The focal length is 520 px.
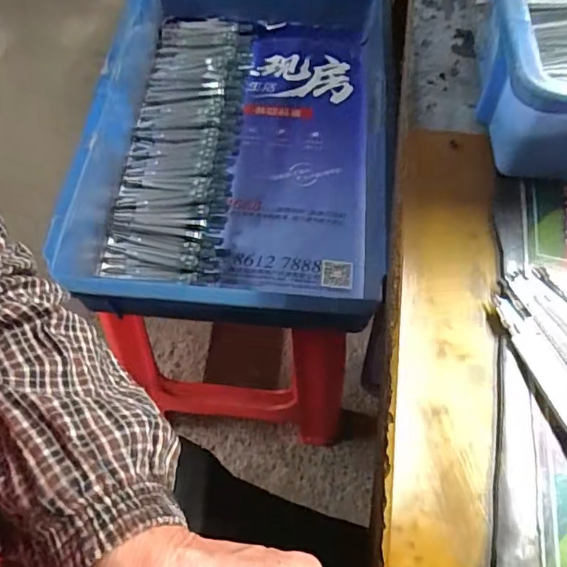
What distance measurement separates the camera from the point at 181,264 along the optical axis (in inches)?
18.99

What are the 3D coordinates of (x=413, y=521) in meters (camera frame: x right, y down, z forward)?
(0.060, 0.111, 0.239)

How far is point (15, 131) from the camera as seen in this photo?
1.71 m

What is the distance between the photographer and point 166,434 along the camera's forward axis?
0.24 metres

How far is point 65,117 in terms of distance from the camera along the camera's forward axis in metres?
1.67

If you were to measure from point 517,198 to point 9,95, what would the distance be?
1765 mm

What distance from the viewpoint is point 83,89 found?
1.61 metres

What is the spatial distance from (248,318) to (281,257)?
0.08 metres

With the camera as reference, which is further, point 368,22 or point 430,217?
point 368,22

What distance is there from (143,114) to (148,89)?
4.2 cm

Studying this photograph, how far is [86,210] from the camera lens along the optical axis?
0.51m

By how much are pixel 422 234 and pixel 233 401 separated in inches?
20.50

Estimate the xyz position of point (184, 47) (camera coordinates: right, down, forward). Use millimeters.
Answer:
(-118, -280, 630)

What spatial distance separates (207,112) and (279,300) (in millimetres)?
253

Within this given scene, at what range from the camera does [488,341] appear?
285mm

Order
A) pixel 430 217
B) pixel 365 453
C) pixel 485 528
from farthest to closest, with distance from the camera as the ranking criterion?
pixel 365 453, pixel 430 217, pixel 485 528

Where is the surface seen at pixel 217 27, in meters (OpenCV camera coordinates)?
(-0.080, -0.305, 0.634)

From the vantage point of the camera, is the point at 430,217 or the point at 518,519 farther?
the point at 430,217

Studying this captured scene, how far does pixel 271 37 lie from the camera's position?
664mm

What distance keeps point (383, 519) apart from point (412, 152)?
0.23 m

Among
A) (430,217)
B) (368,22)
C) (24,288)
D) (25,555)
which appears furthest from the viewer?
(368,22)

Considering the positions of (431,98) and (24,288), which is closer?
(24,288)

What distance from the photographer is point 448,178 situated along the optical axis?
33.9 centimetres
